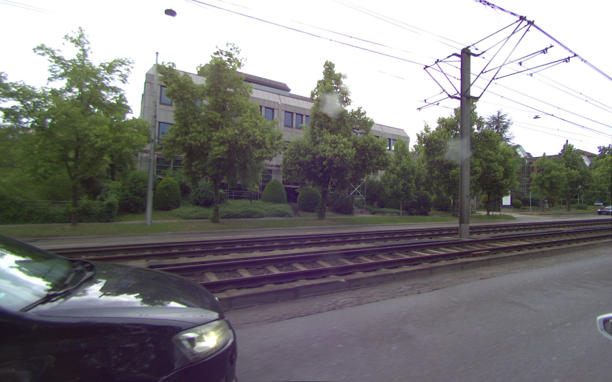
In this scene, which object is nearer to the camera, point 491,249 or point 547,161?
point 491,249

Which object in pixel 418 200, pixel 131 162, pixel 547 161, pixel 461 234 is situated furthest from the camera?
pixel 547 161

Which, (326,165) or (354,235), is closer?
(354,235)

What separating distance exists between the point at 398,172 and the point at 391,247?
19.1m

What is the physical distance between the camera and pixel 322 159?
2094 cm

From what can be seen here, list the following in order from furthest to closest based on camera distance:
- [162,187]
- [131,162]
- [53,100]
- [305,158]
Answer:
[162,187] → [305,158] → [131,162] → [53,100]

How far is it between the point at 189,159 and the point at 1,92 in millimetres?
8391

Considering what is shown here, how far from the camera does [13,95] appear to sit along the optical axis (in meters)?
14.3

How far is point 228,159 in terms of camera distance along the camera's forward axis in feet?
62.5

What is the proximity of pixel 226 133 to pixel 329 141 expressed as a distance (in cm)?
699

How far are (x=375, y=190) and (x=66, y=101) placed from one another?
2759 centimetres

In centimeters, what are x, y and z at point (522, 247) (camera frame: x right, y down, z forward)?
(580, 141, 849)

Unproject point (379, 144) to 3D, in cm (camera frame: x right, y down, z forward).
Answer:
(506, -330, 2218)

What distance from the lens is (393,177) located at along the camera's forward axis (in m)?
27.0

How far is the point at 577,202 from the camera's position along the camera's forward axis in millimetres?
59886

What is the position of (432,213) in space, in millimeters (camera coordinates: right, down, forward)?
(12442, 1956, 31547)

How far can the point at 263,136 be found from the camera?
17.3 m

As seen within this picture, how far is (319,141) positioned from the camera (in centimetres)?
2199

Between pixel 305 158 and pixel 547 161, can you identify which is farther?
pixel 547 161

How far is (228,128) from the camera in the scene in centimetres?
1755

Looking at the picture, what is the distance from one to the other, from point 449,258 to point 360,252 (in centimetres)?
237

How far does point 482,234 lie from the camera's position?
1201 centimetres

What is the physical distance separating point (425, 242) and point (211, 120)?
13739 mm
